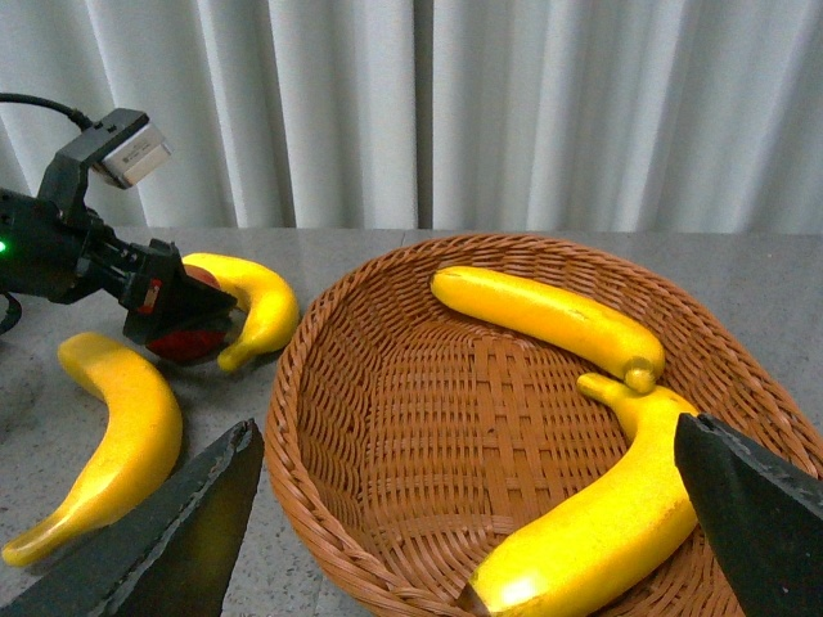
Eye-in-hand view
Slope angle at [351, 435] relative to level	44 deg
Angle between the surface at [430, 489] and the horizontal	3 deg
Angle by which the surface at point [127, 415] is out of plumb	86 deg
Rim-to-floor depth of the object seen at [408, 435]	5.5 cm
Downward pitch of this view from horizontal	30 deg
